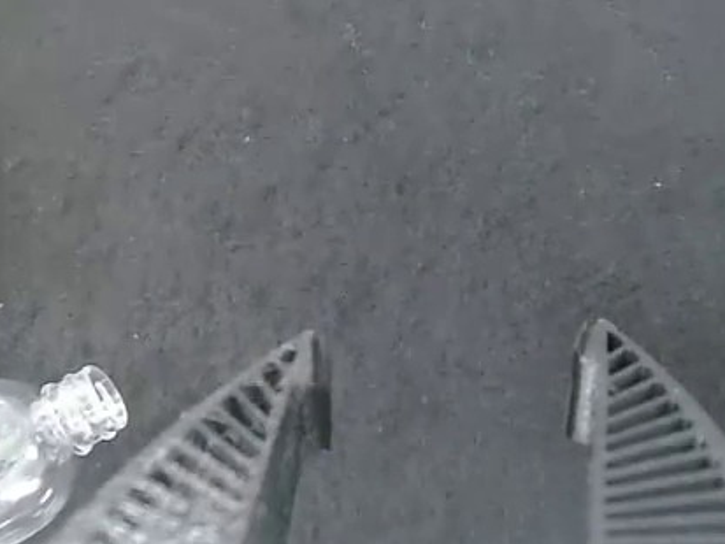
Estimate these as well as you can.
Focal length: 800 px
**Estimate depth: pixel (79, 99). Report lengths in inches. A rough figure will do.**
~11 inches

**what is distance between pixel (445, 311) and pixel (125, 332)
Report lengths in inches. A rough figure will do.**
~4 inches

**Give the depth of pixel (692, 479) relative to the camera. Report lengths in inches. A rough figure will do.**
~4 inches

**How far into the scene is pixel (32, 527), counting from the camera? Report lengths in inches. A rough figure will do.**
~8 inches

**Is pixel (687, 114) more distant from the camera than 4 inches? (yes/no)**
Yes

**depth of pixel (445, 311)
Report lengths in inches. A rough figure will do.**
~9 inches

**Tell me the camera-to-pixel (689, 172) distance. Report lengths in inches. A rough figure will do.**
~9 inches

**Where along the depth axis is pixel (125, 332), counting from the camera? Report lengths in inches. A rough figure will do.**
~10 inches

